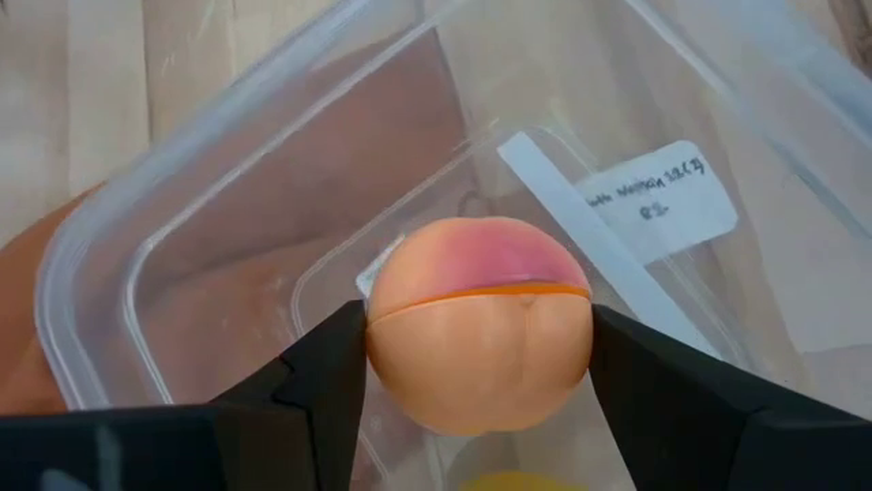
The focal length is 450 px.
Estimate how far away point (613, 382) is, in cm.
9.5
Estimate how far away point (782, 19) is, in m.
0.155
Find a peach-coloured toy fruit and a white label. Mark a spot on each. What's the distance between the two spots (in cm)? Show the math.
Peach-coloured toy fruit: pixel (477, 321), depth ≈ 8.3 cm
White label: pixel (654, 202), depth ≈ 15.3 cm
Difference across the image ≈ 7.5 cm
Depth difference = 15.3 - 8.3 = 7.0 cm
Distance = √(difference across the image² + depth difference²) = √(7.5² + 7.0²) = 10.3 cm
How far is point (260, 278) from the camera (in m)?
0.174
